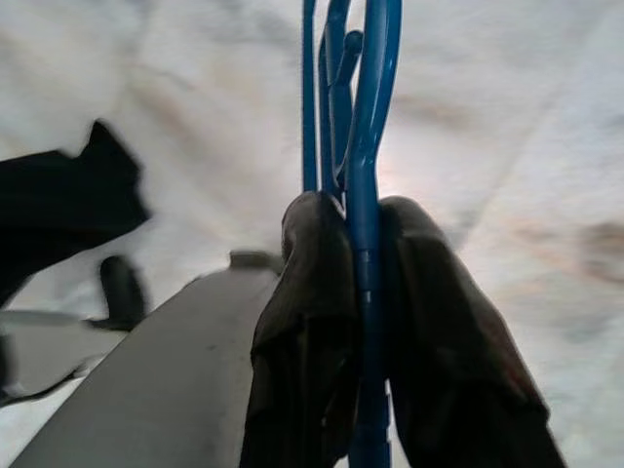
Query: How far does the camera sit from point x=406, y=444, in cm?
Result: 6.3 cm
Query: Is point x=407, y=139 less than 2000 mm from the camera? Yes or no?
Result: Yes
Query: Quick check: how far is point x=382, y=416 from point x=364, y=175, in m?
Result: 0.047 m
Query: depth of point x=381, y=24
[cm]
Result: 7.8 cm
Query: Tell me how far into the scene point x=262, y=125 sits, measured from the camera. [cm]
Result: 61.0 cm
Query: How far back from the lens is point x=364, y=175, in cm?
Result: 8.1 cm
